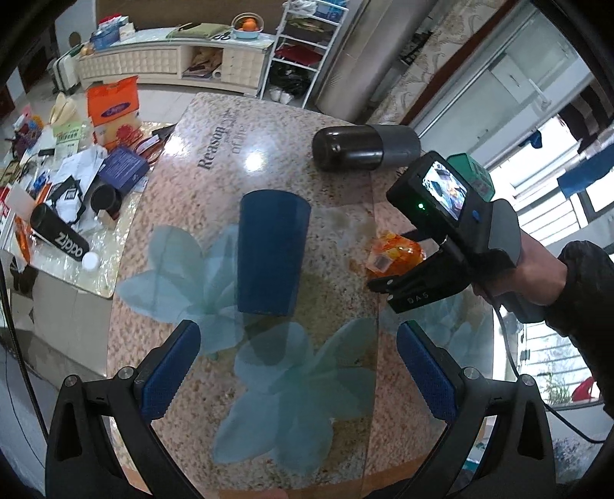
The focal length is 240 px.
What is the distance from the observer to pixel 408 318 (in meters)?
0.300

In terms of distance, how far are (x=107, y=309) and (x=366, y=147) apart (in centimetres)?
64.6

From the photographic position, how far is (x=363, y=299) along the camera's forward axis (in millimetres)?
288

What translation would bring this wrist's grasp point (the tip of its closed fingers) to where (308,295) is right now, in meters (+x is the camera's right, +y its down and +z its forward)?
(0.008, 0.012, 0.139)

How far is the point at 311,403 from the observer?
229 millimetres

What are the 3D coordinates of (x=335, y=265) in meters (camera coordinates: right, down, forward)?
(0.041, 0.013, 0.291)

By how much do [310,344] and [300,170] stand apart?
23.2 centimetres

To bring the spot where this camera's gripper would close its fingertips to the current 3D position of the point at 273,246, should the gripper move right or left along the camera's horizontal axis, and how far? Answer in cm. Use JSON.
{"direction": "left", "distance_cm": 2.6}

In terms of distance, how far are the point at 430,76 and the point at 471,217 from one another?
1.376 m

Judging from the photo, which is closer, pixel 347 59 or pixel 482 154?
pixel 482 154

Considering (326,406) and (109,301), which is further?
(109,301)

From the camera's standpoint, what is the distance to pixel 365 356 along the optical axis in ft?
0.868

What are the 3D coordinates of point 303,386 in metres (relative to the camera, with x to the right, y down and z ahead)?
(0.002, 0.146, 0.233)

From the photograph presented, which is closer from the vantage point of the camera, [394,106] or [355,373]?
[355,373]

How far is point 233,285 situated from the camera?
24.8 centimetres

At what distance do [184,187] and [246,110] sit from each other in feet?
0.599

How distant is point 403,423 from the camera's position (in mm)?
247

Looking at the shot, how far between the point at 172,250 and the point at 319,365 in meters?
0.212

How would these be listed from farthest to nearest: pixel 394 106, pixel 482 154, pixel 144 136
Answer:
pixel 394 106 > pixel 482 154 > pixel 144 136

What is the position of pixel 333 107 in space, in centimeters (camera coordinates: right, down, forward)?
(21.6, -100.1, 136.7)

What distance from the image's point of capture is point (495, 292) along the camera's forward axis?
0.141 m

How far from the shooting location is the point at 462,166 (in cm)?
35.2

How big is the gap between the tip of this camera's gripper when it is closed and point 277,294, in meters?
0.078

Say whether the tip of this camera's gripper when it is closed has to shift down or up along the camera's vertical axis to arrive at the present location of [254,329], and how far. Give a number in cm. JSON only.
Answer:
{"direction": "down", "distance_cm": 4.4}

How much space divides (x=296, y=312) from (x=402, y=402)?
201 mm

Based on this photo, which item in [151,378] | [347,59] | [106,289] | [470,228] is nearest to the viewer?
[151,378]

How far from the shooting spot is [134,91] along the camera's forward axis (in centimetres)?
42.9
